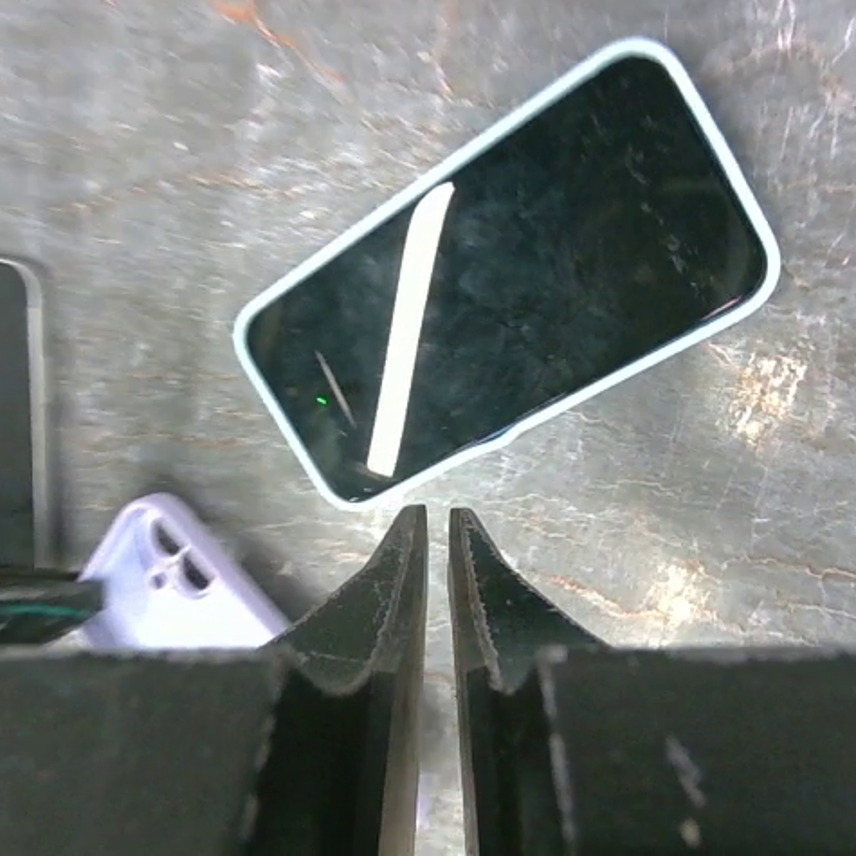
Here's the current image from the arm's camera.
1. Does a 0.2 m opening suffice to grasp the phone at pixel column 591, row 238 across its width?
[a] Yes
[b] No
a
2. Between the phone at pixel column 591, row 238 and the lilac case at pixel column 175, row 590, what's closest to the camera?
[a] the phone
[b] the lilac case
a
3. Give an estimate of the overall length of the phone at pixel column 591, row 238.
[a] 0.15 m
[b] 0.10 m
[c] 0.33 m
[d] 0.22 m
a
